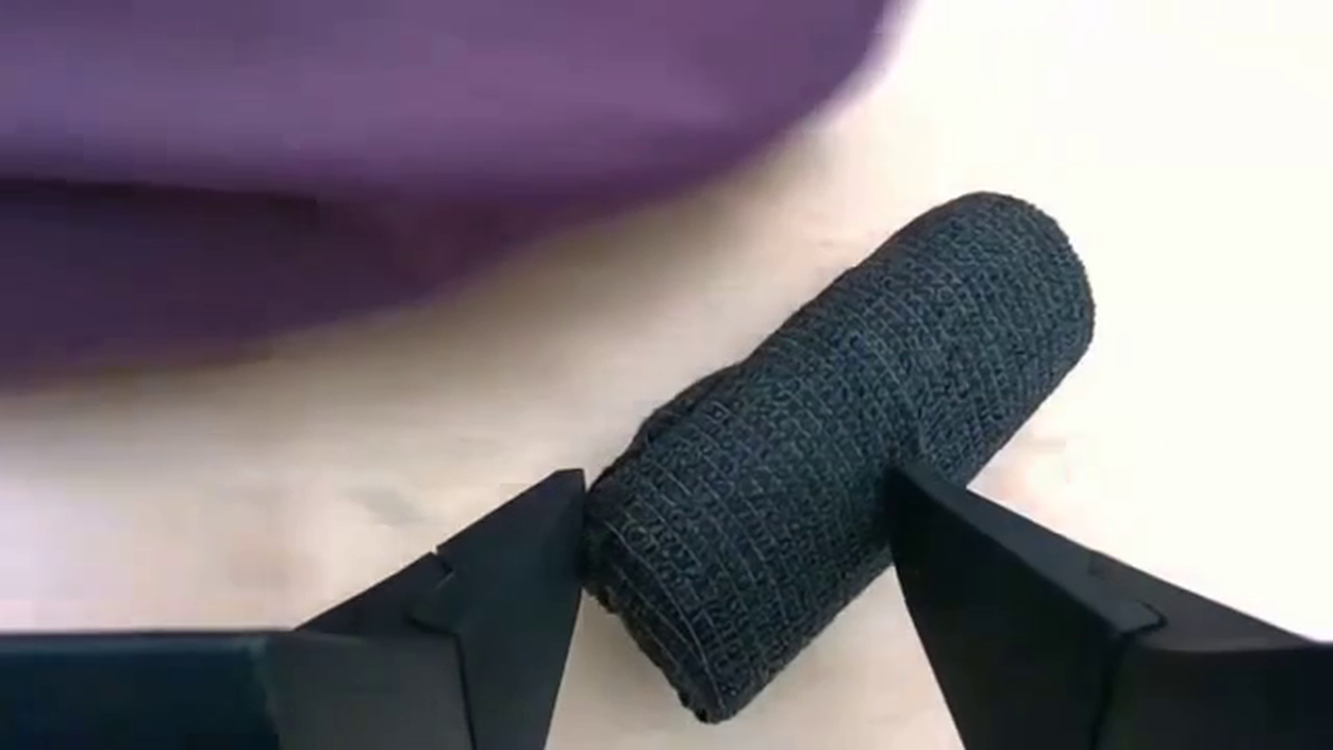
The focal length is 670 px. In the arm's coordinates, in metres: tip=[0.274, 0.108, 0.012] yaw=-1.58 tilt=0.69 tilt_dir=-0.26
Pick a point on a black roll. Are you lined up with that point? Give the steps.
Black roll: at (846, 451)
Where the gripper would land if lowered straight down: (734, 491)
Error right in the picture ≈ 0.015 m
Error up in the picture ≈ 0.005 m
Picture right, in the arm's axes = (cos(yaw), sin(yaw)) = (cos(-1.58), sin(-1.58)) = (-0.009, -1.000)
Picture up, in the arm's axes = (-sin(yaw), cos(yaw)) = (1.000, -0.009)
Move = error right × picture right + error up × picture up = 0.015 × (-0.009, -1.000) + 0.005 × (1.000, -0.009) = (0.005, -0.015) m
Goal = tip + move = (0.274, 0.108) + (0.005, -0.015) = (0.279, 0.093) m
Length of the move = √(0.005² + (-0.015)²) = 0.016 m
Lined up (within 0.02 m)? 0.016 < 0.02, so yes
